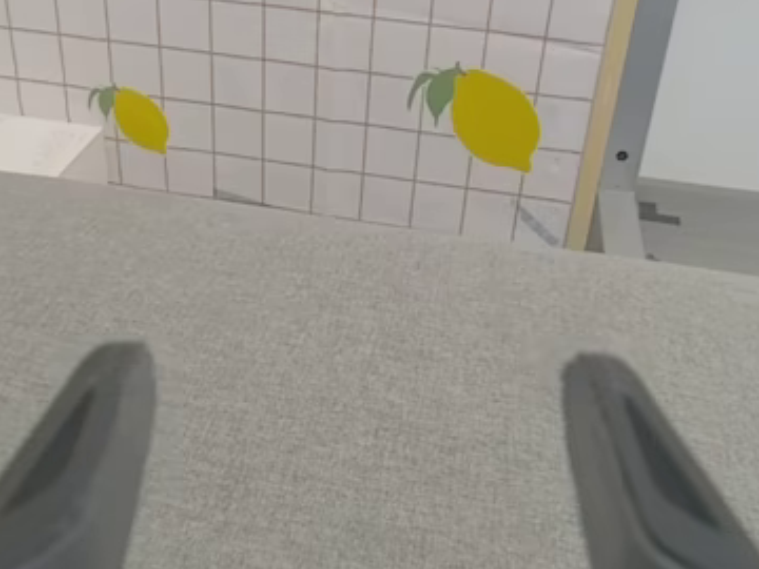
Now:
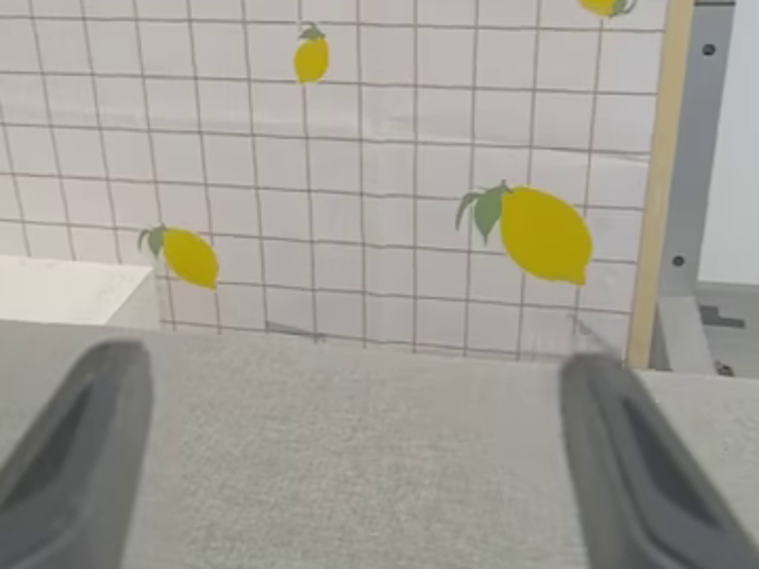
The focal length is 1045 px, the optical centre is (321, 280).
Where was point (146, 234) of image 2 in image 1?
[97, 94]
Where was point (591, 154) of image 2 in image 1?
[546, 42]
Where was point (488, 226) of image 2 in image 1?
[439, 107]
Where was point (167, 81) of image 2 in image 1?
out of view
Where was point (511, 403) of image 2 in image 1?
[446, 274]
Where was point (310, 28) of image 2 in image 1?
out of view
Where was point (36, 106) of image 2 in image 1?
out of view
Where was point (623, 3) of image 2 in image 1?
out of view
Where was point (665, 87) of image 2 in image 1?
out of view
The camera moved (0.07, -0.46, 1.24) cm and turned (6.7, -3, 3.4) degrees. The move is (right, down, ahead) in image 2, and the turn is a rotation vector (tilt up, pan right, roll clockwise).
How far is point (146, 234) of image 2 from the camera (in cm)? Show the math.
Same point in image 1: (97, 94)
Lens distortion: small
Corrected for the turn = (97, 94) rotated by (-6.7, 3, -3.4) degrees = (149, 231)
Shift in x = 149 - 146 = 3 px, too small to triangulate
Depth by eye ≈ 98.5 cm
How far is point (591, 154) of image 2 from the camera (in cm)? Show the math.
Same point in image 1: (546, 42)
Lens distortion: small
Corrected for the turn = (546, 42) rotated by (-6.7, 3, -3.4) degrees = (588, 151)
Shift in x = 588 - 591 = -3 px, too small to triangulate
Depth by eye ≈ 85.1 cm
